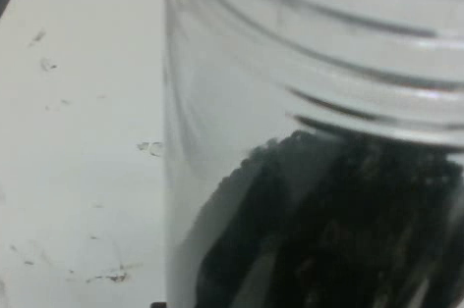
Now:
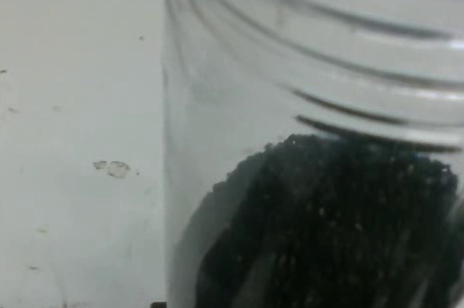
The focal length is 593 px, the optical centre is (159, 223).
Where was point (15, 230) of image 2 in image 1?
[76, 206]
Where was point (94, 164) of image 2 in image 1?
[138, 146]
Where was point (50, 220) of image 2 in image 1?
[104, 197]
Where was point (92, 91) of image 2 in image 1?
[132, 80]
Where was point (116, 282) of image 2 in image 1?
[162, 246]
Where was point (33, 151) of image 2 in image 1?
[86, 137]
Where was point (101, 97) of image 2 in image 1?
[140, 85]
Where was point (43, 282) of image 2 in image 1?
[102, 249]
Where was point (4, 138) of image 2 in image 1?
[60, 127]
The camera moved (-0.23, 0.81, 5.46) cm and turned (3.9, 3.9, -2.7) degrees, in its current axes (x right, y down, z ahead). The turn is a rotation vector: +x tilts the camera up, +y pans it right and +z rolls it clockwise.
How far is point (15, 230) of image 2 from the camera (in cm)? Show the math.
In image 1: (76, 206)
Lens distortion: small
With the camera's turn undone = (76, 206) rotated by (-3.9, -3.9, 2.7) degrees = (34, 242)
Disparity in x = 34 − 15 = 19 px
Pixels from centre = 34 − 159 = -125 px
Depth = (focal length × move right − pixels from centre × move ahead) / disparity = (593 × (-0.23) − (-125) × 5.46) / 19 = (-136.39 − (-682.5)) / 19 = 546.11 / 19 = 28.7 cm
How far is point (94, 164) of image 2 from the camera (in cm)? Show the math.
In image 1: (138, 146)
Lens distortion: small
With the camera's turn undone = (138, 146) rotated by (-3.9, -3.9, 2.7) degrees = (100, 185)
Disparity in y = 185 − 164 = 21 px
Pixels from centre = 185 − 223 = -38 px
Depth = (focal length × move down − pixels from centre × move ahead) / disparity = (593 × 0.81 − (-38) × 5.46) / 21 = (480.33 − (-207.48)) / 21 = 687.81 / 21 = 32.8 cm
